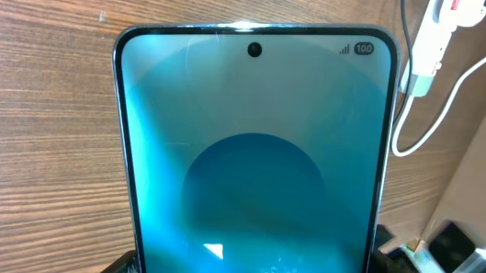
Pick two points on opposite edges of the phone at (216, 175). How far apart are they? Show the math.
Actual size ≈ 7.2 cm
Edge pixels: (127, 175), (383, 175)
Apparent size = 383 - 127 = 256 px
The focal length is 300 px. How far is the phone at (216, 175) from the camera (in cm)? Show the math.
Depth = focal length · actual size / apparent size = 300 · 7.2 / 256 = 8.4 cm
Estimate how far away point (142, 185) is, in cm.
8.5
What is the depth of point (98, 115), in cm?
23.6
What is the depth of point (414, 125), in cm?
53.5
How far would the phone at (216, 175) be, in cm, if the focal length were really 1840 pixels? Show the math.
Depth = focal length · actual size / apparent size = 1840 · 7.2 / 256 = 51.8 cm
